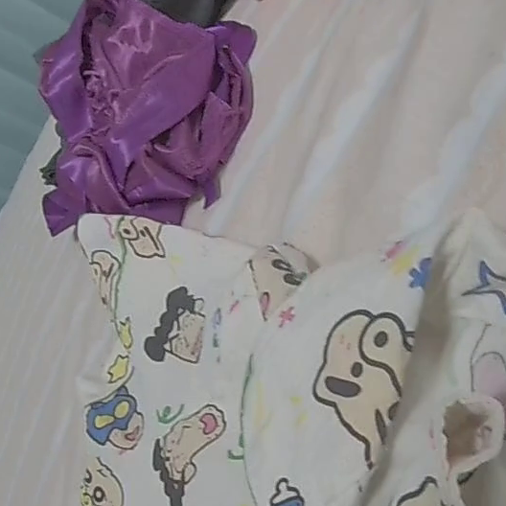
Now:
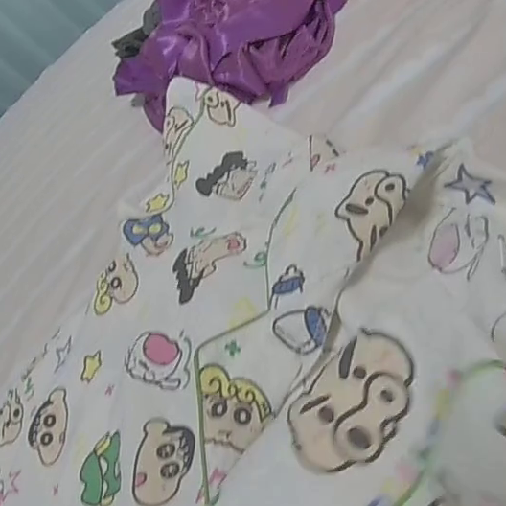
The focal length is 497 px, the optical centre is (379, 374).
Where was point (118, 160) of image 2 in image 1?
[74, 313]
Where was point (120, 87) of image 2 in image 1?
[53, 226]
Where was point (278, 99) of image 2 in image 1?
[211, 195]
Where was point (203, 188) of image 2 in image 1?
[154, 351]
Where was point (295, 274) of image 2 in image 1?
[290, 494]
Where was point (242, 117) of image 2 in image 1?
[171, 242]
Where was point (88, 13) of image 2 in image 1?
[25, 136]
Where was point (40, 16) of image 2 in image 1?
out of view
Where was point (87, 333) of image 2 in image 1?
out of view
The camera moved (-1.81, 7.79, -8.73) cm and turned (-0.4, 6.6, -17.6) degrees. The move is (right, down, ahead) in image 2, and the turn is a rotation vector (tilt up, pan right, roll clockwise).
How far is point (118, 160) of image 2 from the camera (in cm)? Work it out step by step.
Match in image 1: (74, 313)
Lens distortion: too large to triangulate
Depth by eye: about 46.4 cm
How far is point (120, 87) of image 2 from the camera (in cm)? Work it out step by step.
Match in image 1: (53, 226)
Lens distortion: too large to triangulate
Depth by eye: about 49.2 cm
